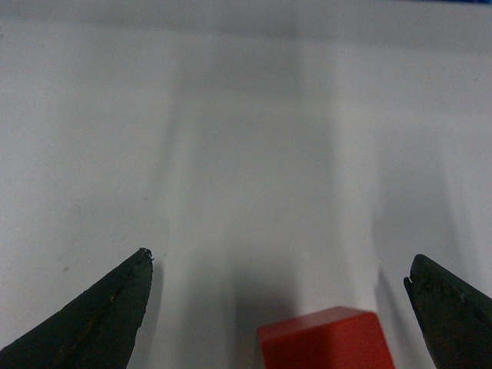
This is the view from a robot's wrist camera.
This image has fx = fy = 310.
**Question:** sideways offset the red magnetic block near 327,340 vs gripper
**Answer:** For the red magnetic block near 327,340: 0.5in right.

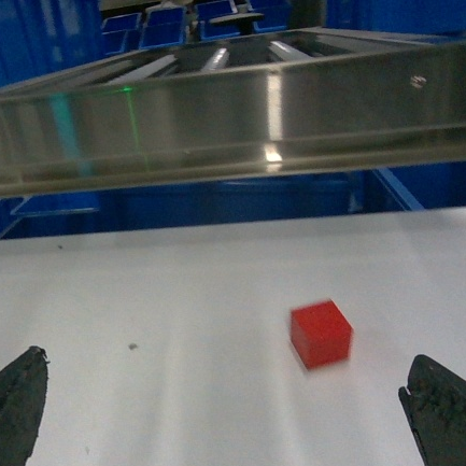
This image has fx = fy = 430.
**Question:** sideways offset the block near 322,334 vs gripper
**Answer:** For the block near 322,334: 3.5in right.

